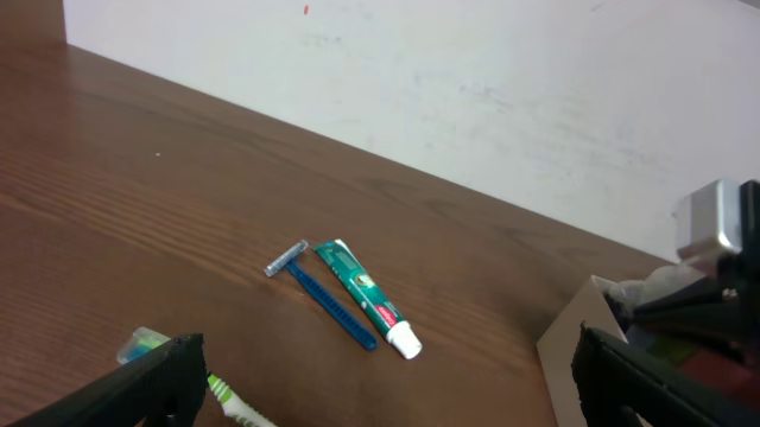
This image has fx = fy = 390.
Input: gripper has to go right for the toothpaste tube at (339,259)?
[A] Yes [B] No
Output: B
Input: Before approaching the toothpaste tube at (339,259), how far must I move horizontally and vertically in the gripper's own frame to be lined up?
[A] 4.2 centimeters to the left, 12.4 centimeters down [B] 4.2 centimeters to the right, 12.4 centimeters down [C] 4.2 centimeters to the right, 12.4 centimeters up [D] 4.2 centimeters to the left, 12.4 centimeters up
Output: A
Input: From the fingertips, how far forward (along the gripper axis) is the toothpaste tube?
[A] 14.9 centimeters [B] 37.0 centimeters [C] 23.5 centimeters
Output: C
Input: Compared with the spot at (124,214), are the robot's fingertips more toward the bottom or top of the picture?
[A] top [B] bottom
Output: B
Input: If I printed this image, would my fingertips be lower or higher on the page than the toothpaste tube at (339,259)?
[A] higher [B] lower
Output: B
